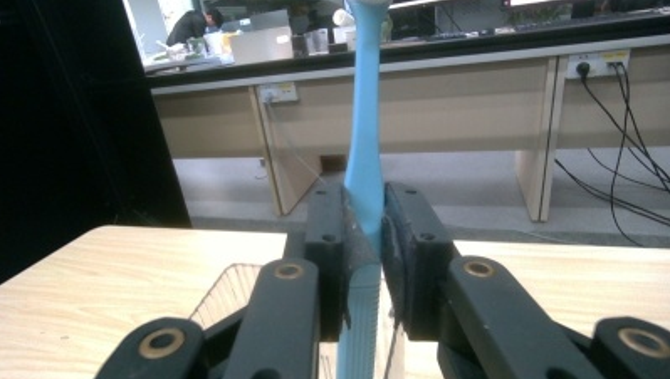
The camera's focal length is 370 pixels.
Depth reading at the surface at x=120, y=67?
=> 1.17 metres
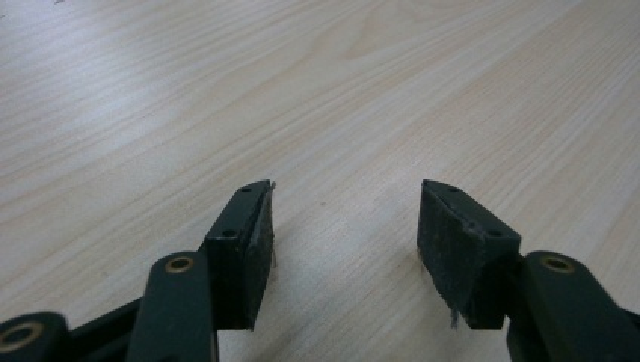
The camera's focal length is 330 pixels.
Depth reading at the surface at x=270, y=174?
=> 0.13 metres
